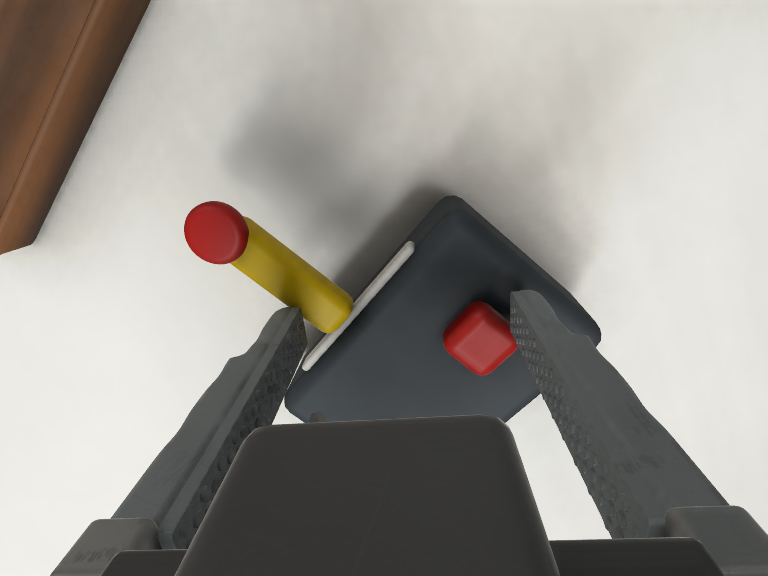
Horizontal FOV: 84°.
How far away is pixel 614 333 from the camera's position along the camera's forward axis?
0.230 meters

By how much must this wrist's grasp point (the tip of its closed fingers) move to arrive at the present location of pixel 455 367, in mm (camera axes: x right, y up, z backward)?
(23, -23, -21)

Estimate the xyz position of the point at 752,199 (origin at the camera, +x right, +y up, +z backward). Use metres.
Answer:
(0.174, 0.042, -0.200)

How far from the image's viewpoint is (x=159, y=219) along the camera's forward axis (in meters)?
0.227

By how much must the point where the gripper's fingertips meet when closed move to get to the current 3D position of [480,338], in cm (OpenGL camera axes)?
(3.0, -0.8, -0.2)

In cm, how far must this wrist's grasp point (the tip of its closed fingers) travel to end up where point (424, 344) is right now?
2.4

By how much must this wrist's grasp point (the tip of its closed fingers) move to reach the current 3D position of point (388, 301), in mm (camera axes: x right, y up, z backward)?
(-7, 6, -12)

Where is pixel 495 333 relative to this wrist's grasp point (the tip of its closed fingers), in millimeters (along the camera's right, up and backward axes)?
(36, -6, 0)

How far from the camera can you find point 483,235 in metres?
0.169

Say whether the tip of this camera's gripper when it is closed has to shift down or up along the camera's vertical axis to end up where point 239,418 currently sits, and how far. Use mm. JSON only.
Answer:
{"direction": "down", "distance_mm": 21}

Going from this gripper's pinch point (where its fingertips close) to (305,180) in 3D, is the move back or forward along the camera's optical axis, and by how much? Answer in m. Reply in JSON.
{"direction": "forward", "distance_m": 0.046}

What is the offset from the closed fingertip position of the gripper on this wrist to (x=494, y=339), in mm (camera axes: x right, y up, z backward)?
(36, -9, -1)

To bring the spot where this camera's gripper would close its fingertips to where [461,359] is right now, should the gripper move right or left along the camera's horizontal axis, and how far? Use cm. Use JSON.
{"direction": "right", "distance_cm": 2.3}

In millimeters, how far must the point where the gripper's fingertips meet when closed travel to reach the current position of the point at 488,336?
34

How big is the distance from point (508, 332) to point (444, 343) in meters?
0.026

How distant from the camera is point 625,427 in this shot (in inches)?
3.44

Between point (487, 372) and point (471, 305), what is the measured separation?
0.029 metres

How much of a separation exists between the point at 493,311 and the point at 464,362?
0.024 m

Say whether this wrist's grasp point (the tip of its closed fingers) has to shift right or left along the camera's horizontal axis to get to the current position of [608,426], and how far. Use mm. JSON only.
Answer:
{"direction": "right", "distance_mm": 39}

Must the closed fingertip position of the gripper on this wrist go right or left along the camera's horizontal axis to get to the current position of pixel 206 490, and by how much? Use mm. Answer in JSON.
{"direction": "left", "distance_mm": 45}
